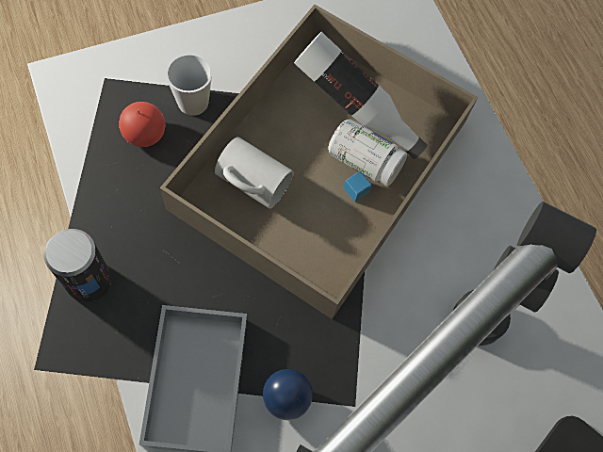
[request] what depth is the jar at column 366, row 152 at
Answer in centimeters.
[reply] 105.9 centimeters
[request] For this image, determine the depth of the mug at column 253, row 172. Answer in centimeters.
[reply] 105.3 centimeters
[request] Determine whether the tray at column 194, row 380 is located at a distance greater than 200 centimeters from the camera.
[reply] no
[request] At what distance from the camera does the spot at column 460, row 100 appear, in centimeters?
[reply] 113.8 centimeters
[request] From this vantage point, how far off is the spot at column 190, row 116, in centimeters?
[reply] 115.9 centimeters
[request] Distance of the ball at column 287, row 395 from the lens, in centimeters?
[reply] 93.4 centimeters
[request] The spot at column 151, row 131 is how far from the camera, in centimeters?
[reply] 108.7 centimeters
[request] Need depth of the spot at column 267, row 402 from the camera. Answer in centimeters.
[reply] 94.8 centimeters
